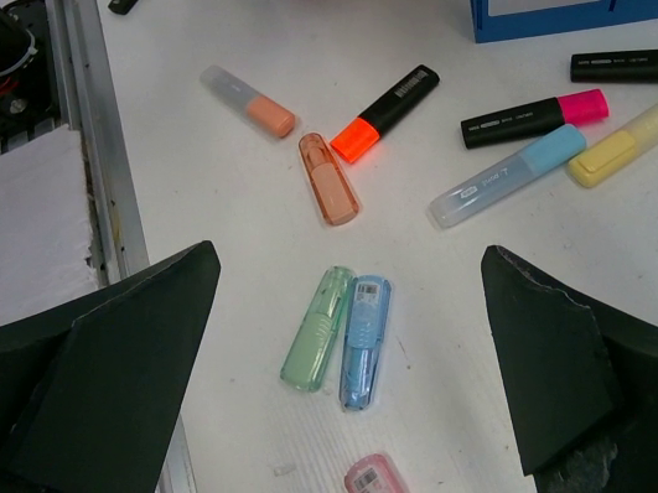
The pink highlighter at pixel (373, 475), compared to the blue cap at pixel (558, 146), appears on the left side in the image.
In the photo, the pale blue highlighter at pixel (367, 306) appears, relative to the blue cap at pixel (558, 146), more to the left.
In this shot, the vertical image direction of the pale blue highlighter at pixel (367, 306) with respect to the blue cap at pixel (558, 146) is down.
